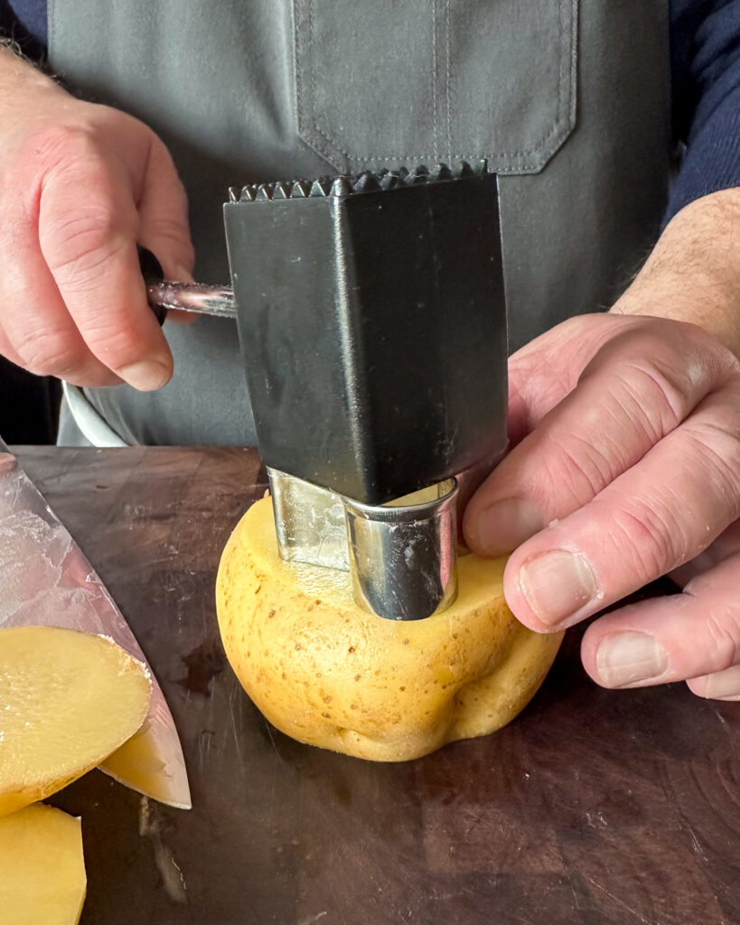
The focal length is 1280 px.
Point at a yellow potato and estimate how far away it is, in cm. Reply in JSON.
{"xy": [372, 654], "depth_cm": 24.9}
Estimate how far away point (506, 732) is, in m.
0.273
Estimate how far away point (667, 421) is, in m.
0.265
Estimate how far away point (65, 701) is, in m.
0.266
